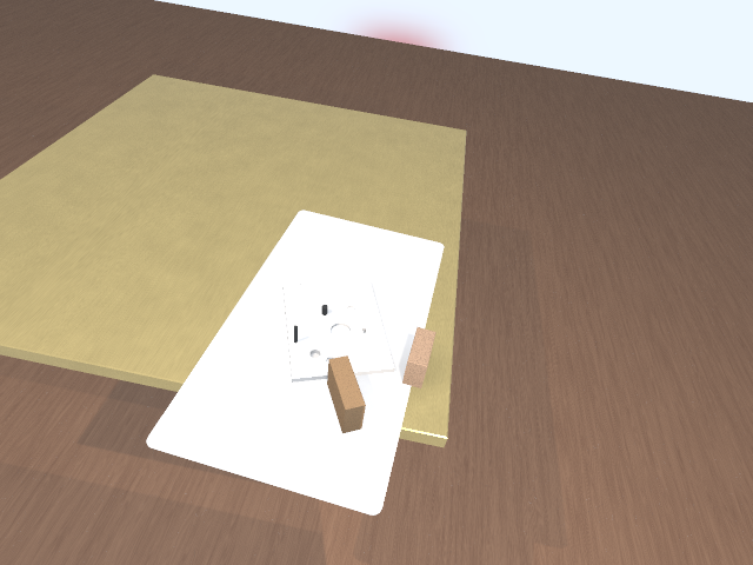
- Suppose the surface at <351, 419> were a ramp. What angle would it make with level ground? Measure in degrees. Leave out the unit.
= 90
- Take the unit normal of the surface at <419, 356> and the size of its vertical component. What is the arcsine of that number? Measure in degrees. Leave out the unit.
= 90
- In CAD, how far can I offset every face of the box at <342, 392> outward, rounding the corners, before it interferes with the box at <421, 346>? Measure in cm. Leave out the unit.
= 8.3
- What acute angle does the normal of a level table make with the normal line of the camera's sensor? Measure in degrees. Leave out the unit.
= 47
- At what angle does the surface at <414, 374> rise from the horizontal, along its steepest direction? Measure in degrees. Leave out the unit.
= 90
